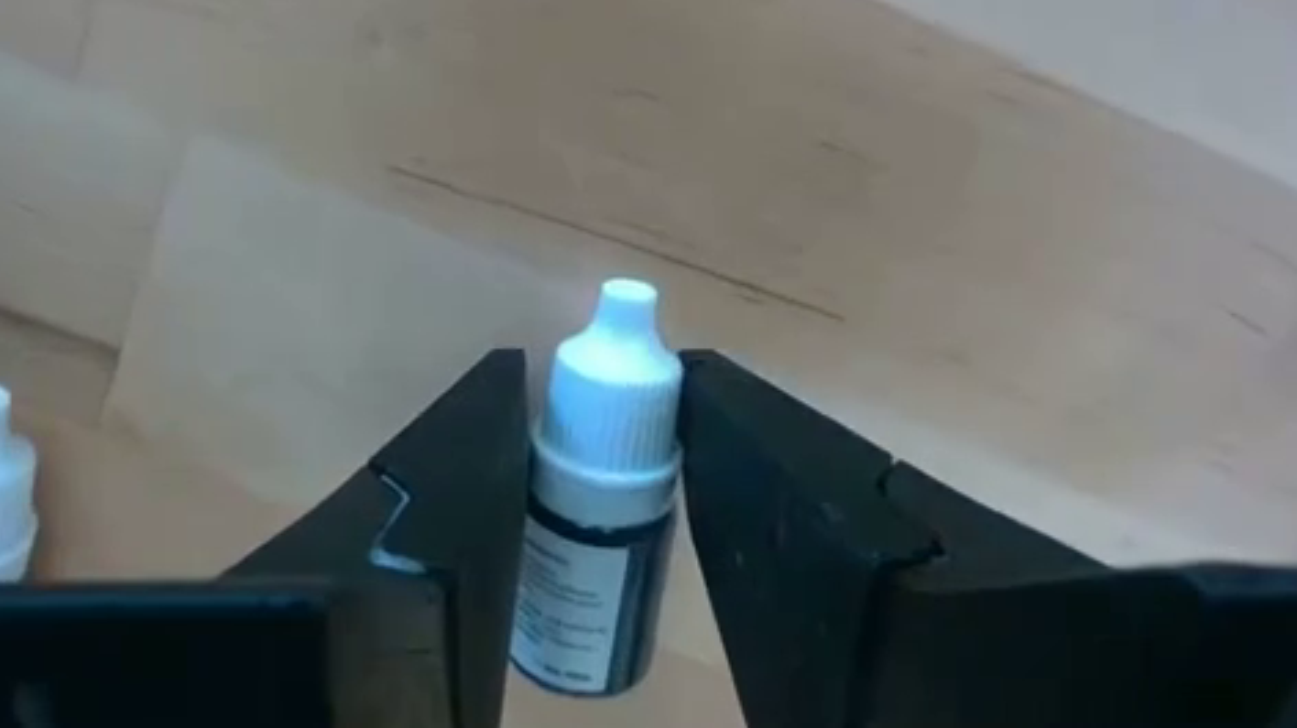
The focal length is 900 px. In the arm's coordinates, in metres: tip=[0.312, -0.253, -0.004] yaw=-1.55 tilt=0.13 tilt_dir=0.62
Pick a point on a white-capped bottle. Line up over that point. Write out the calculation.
White-capped bottle: pixel (603, 498)
Where the gripper would land: (620, 398)
Gap right in the image ~ -0.002 m
Gap up in the image ~ -0.004 m
Image right, in the arm's axes = (cos(yaw), sin(yaw)) = (cos(-1.55), sin(-1.55)) = (0.021, -1.000)
Image up, in the arm's axes = (-sin(yaw), cos(yaw)) = (1.000, 0.021)
Move = gap right * image right + gap up * image up = -0.002 * (0.021, -1.000) + (-0.004) * (1.000, 0.021) = (-0.004, 0.002) m
Target = tip + move = (0.312, -0.253) + (-0.004, 0.002) = (0.308, -0.251) m
Length of the move = sqrt((-0.004)**2 + 0.002**2) = 0.004 m
Already lined up (within 0.02 m)? 0.004 < 0.02, so yes
